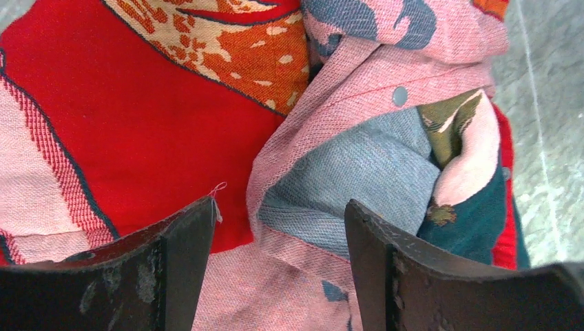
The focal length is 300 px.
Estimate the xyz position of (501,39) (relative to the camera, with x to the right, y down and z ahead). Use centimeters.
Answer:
(14.1, -8.5, 19.6)

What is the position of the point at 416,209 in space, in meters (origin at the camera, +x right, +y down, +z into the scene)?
(0.090, 0.030, 0.212)

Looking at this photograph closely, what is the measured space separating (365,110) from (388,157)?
4.4cm

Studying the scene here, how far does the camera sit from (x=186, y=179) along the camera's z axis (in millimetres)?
165

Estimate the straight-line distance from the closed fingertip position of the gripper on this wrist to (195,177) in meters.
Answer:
0.052

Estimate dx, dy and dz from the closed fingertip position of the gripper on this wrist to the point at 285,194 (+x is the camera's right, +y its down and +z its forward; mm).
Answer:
(2, 0, 50)

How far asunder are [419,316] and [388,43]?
14.6 centimetres

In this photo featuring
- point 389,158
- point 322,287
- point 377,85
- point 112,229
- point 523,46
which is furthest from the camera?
point 523,46

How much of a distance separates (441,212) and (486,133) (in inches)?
2.49

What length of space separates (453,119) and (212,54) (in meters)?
0.167

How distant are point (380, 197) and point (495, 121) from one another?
3.85 inches

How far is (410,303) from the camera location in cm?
6.8

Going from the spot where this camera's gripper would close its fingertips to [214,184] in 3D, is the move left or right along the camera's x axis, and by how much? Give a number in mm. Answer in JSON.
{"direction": "left", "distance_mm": 38}

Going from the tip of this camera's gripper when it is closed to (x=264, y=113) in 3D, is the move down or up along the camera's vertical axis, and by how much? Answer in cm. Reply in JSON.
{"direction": "up", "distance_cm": 4.9}

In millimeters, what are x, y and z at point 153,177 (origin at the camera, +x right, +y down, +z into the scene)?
(-75, 6, 162)

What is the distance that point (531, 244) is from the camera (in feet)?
0.877

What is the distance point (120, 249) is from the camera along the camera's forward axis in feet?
0.268

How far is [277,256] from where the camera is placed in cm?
18.6

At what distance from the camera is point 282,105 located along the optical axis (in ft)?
0.587

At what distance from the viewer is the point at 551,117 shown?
0.270 m

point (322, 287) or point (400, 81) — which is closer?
point (400, 81)

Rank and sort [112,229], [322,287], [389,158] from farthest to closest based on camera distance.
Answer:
[322,287], [389,158], [112,229]

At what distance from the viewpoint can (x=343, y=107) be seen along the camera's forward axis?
0.518 feet

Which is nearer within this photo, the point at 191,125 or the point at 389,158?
the point at 191,125

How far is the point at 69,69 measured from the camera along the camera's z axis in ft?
0.512

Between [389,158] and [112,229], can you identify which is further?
[389,158]

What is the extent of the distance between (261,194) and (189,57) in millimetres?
92
